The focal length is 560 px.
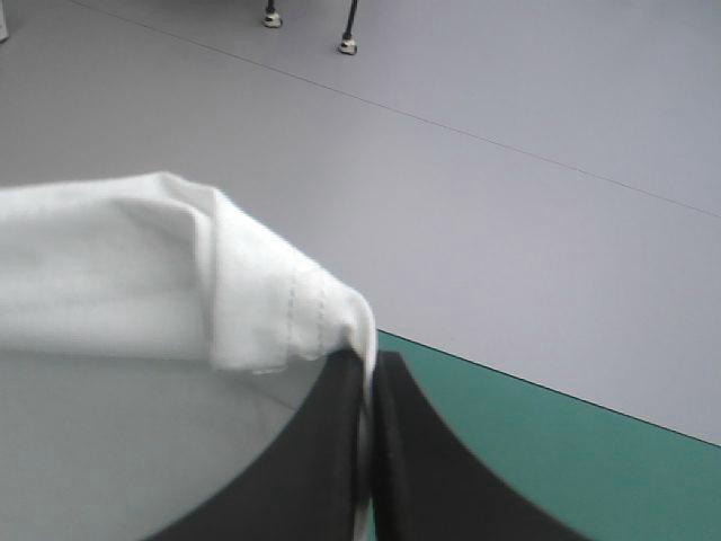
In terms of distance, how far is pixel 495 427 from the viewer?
0.518 m

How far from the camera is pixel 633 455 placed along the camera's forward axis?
530mm

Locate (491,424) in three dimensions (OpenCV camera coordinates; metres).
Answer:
(0.123, 0.167, 0.519)

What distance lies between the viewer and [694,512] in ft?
1.655

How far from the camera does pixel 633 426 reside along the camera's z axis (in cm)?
55.2

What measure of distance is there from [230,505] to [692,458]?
0.609 metres

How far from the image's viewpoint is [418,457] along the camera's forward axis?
0.259ft

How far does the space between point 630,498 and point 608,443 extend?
5.0 centimetres

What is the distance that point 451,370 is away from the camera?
549 mm

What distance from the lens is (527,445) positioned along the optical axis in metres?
0.513

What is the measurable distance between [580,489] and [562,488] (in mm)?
17

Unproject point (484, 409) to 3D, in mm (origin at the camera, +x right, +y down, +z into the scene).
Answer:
(119, 156, 528)

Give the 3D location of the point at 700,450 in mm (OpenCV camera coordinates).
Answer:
(334, 202, 550)

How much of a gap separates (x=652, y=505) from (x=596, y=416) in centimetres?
8.6

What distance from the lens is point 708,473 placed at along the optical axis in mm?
534

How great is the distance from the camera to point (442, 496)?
6.9 centimetres
